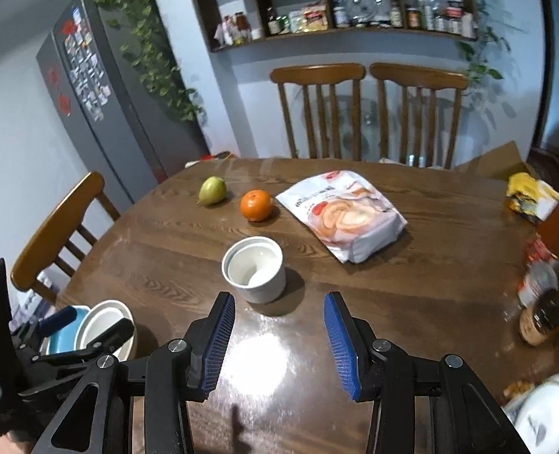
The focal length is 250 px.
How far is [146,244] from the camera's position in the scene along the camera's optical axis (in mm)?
512

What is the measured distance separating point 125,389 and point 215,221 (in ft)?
1.521

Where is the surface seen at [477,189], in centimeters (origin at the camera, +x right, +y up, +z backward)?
(42.8, 8.4, -41.9)

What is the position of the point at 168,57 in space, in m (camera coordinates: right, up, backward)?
(-0.625, 0.958, -1.086)

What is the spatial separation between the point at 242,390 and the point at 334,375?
116mm

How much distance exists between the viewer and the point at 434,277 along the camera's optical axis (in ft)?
1.045

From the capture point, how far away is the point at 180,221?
0.540 meters

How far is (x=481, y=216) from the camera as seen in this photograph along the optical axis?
37.0cm

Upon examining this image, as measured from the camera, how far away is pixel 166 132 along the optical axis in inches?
50.31

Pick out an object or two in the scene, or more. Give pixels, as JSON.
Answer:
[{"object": "white lidded dish", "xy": [544, 423]}]

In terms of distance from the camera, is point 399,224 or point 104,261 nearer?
point 399,224

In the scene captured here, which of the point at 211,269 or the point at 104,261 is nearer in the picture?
the point at 211,269

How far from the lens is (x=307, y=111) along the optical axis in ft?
3.639

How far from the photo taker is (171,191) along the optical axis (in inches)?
25.58

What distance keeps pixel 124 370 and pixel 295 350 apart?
0.862ft

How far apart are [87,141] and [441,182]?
1.859m

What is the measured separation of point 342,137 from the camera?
1.307 m

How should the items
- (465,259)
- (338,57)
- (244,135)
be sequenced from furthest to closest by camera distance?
(244,135), (338,57), (465,259)
